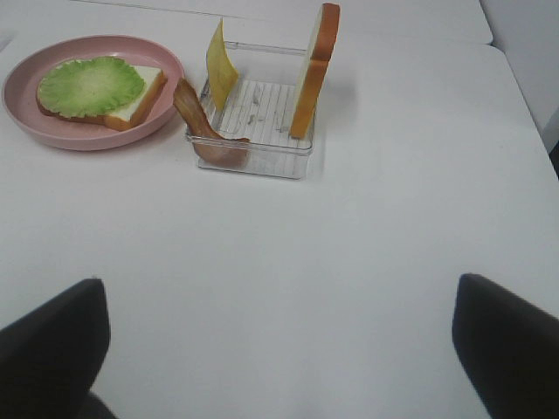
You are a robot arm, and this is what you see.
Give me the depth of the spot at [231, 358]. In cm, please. The spot at [231, 358] sits about 34.9 cm away.
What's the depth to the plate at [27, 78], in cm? Roughly 53.6 cm.
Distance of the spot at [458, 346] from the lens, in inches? I'd estimate 4.7 in.
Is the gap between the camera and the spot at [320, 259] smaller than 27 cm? No.
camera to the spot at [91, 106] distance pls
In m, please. It's 0.497 m away.
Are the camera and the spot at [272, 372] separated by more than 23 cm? Yes.
